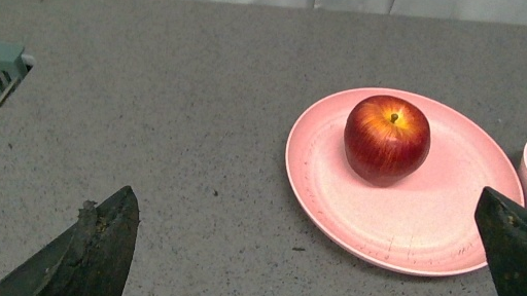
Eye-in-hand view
1. From the wrist camera's point of view, how high or low is the plate seen at x=419, y=228 relative to the gripper's aim, in m? Answer in JSON. Positive means down.
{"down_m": 0.202}
2. How far is the plate seen at x=419, y=228 beyond where the jaws currently end, along the gripper axis, in m? Answer in JSON.
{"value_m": 0.199}
3. The plate seen at x=419, y=228 sits on which side of the fingers, left or right? Answer in JSON.
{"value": "right"}
